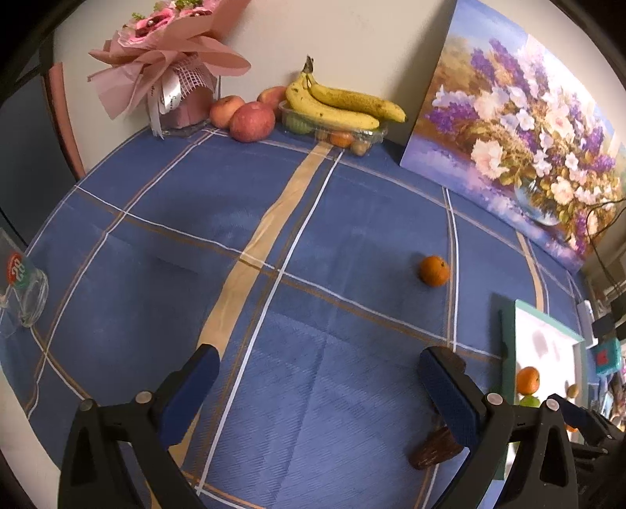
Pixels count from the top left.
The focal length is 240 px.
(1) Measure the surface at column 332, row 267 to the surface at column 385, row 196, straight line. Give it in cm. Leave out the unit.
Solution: 15
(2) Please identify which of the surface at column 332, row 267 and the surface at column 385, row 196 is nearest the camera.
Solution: surface at column 332, row 267
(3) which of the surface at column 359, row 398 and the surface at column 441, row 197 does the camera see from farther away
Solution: surface at column 441, row 197
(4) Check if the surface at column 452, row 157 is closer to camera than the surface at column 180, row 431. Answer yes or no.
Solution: no
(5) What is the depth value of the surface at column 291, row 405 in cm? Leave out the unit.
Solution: 17
